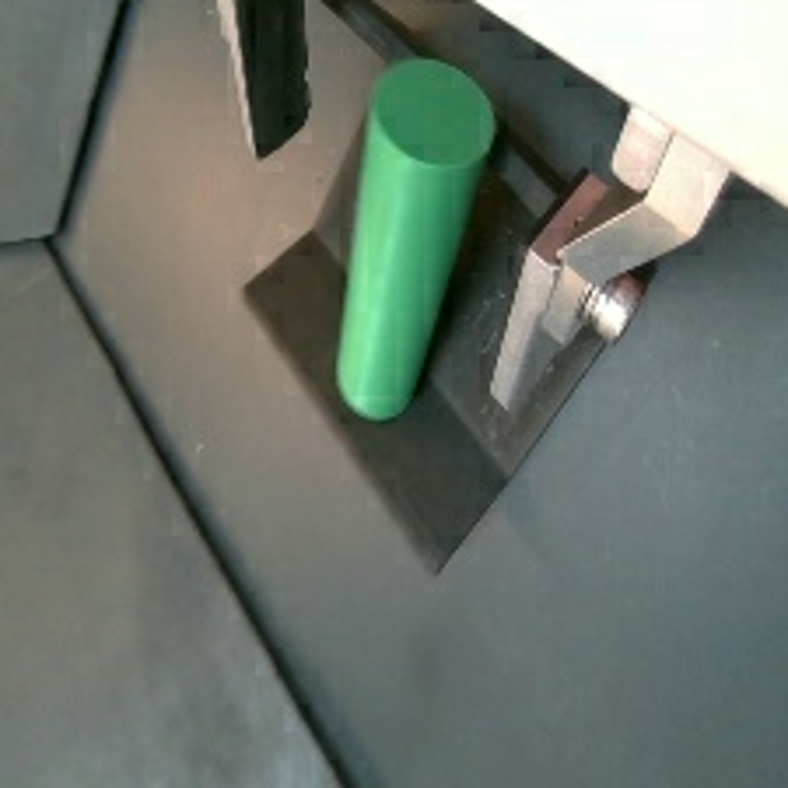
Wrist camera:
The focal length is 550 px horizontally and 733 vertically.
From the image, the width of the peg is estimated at 3.0 centimetres.
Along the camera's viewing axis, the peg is 14.9 centimetres out.
